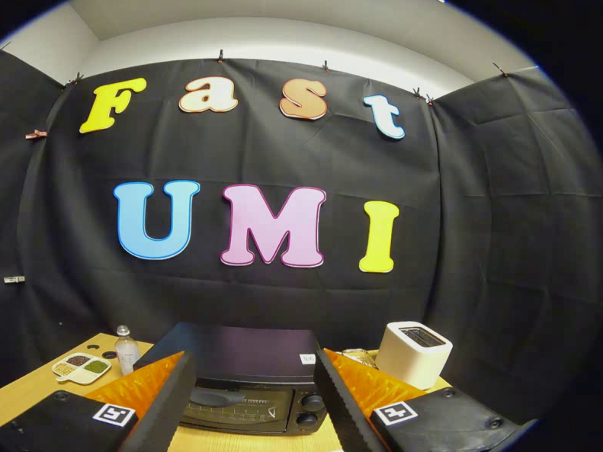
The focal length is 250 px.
Report the depth value at the surface at [403, 308]. Give it in centimeters. Roughly is fine.
94cm
Report the depth value at the surface at [224, 161]. Give it in centimeters. Roughly is fine.
83cm
Report the depth value at the surface at [440, 293]. Give it in centimeters. Roughly is fine.
96cm
